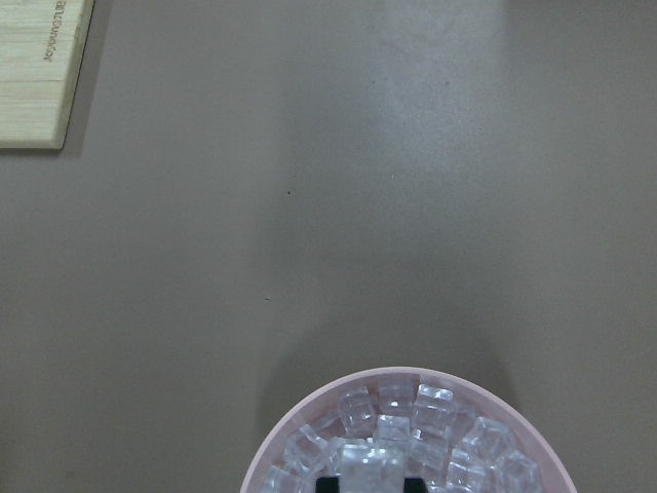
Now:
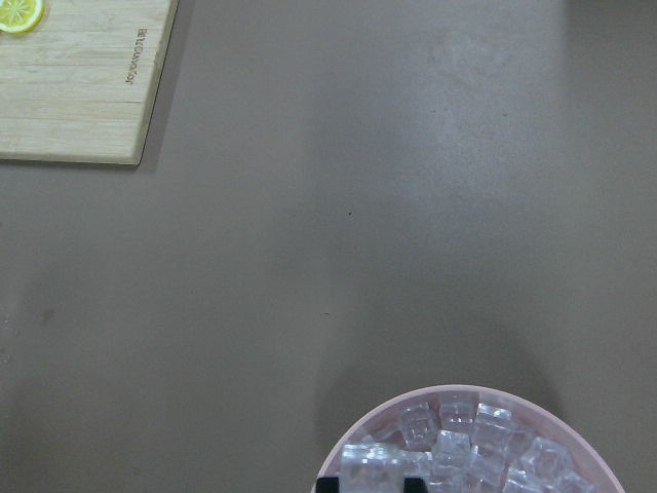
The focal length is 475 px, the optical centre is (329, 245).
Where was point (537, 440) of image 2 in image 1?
[480, 419]
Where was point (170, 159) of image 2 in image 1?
[96, 141]
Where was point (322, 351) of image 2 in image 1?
[263, 339]
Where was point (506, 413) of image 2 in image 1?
[448, 393]
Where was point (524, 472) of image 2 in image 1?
[467, 454]
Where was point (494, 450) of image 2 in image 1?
[435, 433]
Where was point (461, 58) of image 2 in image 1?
[401, 25]
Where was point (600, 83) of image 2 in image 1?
[542, 48]
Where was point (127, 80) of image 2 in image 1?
[46, 57]
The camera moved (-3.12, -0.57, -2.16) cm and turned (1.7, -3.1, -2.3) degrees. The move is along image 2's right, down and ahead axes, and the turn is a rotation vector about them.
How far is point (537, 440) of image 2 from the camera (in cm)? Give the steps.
Same point in image 1: (480, 419)
Lens distortion: small
With the camera's turn undone = (480, 419) rotated by (-1.7, 3.1, 2.3) degrees = (503, 445)
Shift in x = 503 - 537 = -34 px
Pixels from centre = 503 - 329 = 174 px
Depth = (focal length * move right - pixels from centre * move ahead) / shift = (475 * (-3.12) - 174 * (-2.16)) / (-34) = (-1482 - (-375.84)) / (-34) = -1106.16 / (-34) = 32.5 cm
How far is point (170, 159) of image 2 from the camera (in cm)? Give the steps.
Same point in image 1: (96, 141)
Lens distortion: small
With the camera's turn undone = (96, 141) rotated by (-1.7, 3.1, 2.3) degrees = (132, 150)
Shift in x = 132 - 170 = -38 px
Pixels from centre = 132 - 329 = -197 px
Depth = (focal length * move right - pixels from centre * move ahead) / shift = (475 * (-3.12) - (-197) * (-2.16)) / (-38) = (-1482 - 425.52) / (-38) = -1907.52 / (-38) = 50.2 cm
